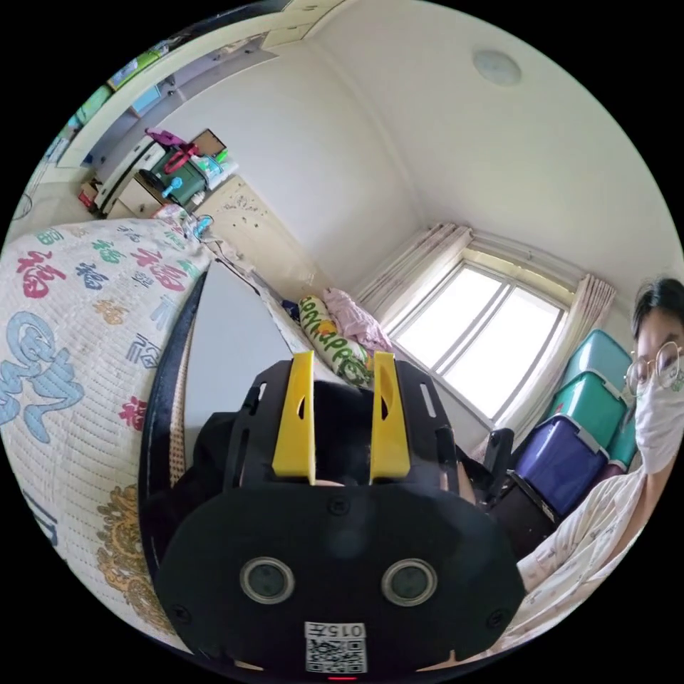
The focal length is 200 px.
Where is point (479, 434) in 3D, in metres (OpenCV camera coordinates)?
(1.105, 0.718, 1.345)

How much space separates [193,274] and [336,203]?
2301mm

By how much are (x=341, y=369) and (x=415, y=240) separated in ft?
8.231

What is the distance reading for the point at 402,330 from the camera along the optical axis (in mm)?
2685

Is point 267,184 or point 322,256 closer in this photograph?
point 267,184

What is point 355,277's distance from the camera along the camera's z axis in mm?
3038

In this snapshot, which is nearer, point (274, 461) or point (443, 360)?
point (274, 461)

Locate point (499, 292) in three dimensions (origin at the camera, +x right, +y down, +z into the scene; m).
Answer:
(2.028, -0.732, 2.106)

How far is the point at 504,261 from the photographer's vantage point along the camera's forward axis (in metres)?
1.985

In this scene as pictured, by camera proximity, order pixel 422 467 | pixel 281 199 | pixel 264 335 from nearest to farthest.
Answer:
pixel 422 467 < pixel 264 335 < pixel 281 199

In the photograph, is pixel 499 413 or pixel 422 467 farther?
pixel 499 413

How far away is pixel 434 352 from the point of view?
232.1 centimetres

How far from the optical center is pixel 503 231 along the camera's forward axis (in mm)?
1885

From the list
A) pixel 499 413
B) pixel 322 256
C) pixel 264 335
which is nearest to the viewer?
pixel 264 335

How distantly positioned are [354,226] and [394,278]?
95.4cm

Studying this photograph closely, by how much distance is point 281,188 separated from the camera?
1.843 m

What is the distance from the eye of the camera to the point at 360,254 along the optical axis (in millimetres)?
2854

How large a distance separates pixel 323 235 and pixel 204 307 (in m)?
2.314

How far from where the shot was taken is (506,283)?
2.086 m

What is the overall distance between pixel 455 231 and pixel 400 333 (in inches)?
72.67

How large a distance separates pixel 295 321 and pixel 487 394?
225.0cm

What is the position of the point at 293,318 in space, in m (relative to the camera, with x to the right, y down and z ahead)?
(-0.596, -0.336, 2.227)

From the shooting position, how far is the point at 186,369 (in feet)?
1.066
